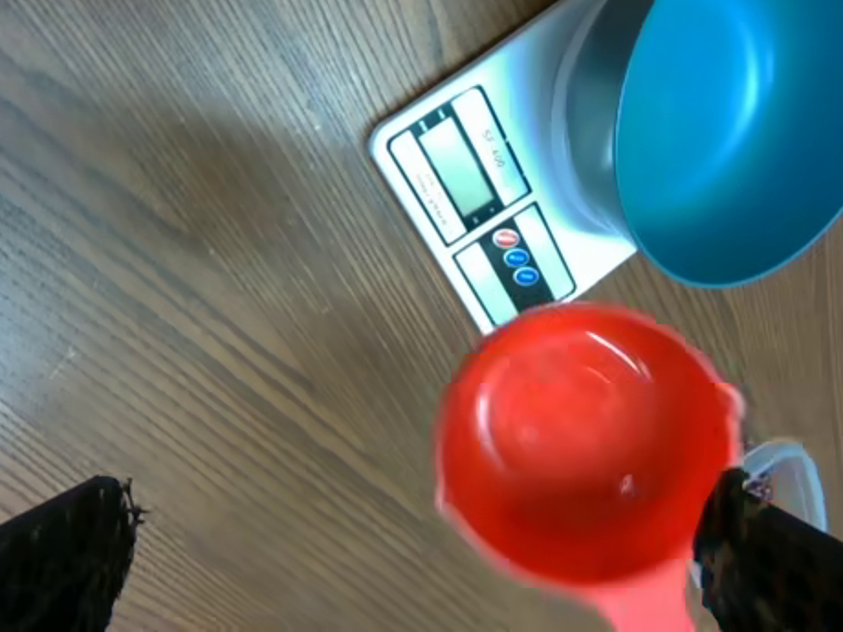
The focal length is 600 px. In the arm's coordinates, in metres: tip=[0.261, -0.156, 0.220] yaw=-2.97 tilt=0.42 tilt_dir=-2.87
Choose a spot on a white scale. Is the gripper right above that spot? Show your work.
White scale: at (525, 237)
Spot straight below the gripper: (230, 197)
Gap right in the image ~ 0.153 m
Gap up in the image ~ -0.031 m
Image right, in the arm's axes = (cos(yaw), sin(yaw)) = (cos(-2.97), sin(-2.97)) = (-0.985, -0.171)
Image up, in the arm's axes = (-sin(yaw), cos(yaw)) = (0.171, -0.985)
Move = gap right * image right + gap up * image up = 0.153 * (-0.985, -0.171) + (-0.031) * (0.171, -0.985) = (-0.156, 0.004) m
Goal = tip + move = (0.261, -0.156) + (-0.156, 0.004) = (0.105, -0.152) m
Distance to move = sqrt((-0.156)**2 + 0.004**2) = 0.156 m
Lined up (within 0.02 m)? 0.156 >= 0.02, so no
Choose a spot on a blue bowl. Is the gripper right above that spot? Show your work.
Blue bowl: at (761, 92)
Spot straight below the gripper: (230, 197)
Gap right in the image ~ 0.274 m
Gap up in the image ~ 0.047 m
Image right, in the arm's axes = (cos(yaw), sin(yaw)) = (cos(-2.97), sin(-2.97)) = (-0.985, -0.171)
Image up, in the arm's axes = (-sin(yaw), cos(yaw)) = (0.171, -0.985)
Move = gap right * image right + gap up * image up = 0.274 * (-0.985, -0.171) + 0.047 * (0.171, -0.985) = (-0.262, -0.093) m
Goal = tip + move = (0.261, -0.156) + (-0.262, -0.093) = (-0.001, -0.249) m
Distance to move = sqrt((-0.262)**2 + (-0.093)**2) = 0.278 m
Lined up (within 0.02 m)? 0.278 >= 0.02, so no
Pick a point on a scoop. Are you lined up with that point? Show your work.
Scoop: at (591, 422)
Spot straight below the gripper: (230, 197)
Gap right in the image ~ 0.050 m
Gap up in the image ~ -0.008 m
Image right, in the arm's axes = (cos(yaw), sin(yaw)) = (cos(-2.97), sin(-2.97)) = (-0.985, -0.171)
Image up, in the arm's axes = (-sin(yaw), cos(yaw)) = (0.171, -0.985)
Move = gap right * image right + gap up * image up = 0.050 * (-0.985, -0.171) + (-0.008) * (0.171, -0.985) = (-0.051, -0.001) m
Goal = tip + move = (0.261, -0.156) + (-0.051, -0.001) = (0.210, -0.157) m
Distance to move = sqrt((-0.051)**2 + (-0.001)**2) = 0.051 m
Lined up (within 0.02 m)? 0.051 >= 0.02, so no
